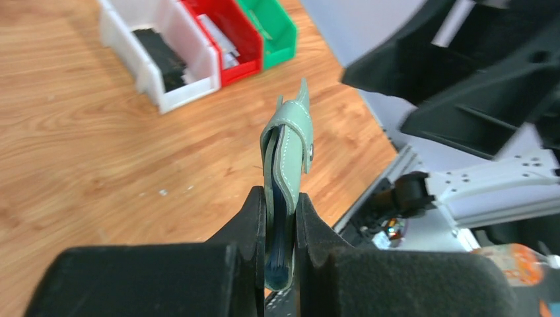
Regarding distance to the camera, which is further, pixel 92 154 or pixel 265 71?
pixel 265 71

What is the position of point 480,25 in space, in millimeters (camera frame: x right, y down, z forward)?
(146, -101, 210)

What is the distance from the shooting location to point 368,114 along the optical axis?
81.9 cm

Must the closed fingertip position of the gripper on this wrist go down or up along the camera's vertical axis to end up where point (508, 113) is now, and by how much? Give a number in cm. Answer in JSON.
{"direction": "up", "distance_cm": 4.8}

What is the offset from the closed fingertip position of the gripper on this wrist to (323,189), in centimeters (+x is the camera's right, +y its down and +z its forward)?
(8.3, 4.1, 45.9)

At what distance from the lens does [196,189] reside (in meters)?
0.447

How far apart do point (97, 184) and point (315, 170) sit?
395 mm

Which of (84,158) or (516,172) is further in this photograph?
(516,172)

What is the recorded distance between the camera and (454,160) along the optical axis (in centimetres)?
83.1

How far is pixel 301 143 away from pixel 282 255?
0.052 metres

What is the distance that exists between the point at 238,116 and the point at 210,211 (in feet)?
0.635

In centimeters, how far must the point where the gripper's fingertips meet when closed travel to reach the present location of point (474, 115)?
12.7

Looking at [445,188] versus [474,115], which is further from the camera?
[445,188]

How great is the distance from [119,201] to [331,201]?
39.6 cm

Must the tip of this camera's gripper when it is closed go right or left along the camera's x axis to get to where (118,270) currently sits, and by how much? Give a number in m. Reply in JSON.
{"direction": "left", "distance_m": 0.018}

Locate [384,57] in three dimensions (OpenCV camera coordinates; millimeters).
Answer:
(74, -77, 211)

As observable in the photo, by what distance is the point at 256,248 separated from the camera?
0.251 feet

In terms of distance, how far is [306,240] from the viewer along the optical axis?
0.083 m

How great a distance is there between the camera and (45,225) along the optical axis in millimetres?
327

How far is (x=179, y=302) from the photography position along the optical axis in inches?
1.17

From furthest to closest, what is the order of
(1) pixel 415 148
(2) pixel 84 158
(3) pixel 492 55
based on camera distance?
(1) pixel 415 148, (2) pixel 84 158, (3) pixel 492 55

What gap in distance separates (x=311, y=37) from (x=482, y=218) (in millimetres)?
724

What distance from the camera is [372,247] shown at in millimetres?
631

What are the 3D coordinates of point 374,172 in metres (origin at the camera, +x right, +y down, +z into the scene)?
(0.232, 0.027, 0.738)

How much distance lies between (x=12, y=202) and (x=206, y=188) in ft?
0.751

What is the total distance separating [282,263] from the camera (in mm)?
109

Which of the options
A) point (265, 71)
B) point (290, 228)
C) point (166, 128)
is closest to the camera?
point (290, 228)
